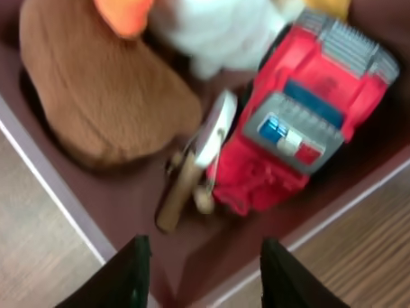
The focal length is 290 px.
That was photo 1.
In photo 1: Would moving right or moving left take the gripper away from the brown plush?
right
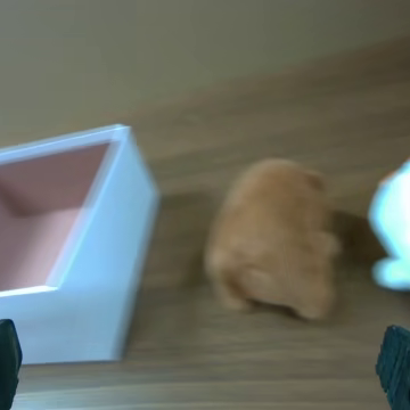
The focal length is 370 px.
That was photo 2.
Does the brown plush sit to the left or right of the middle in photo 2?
right
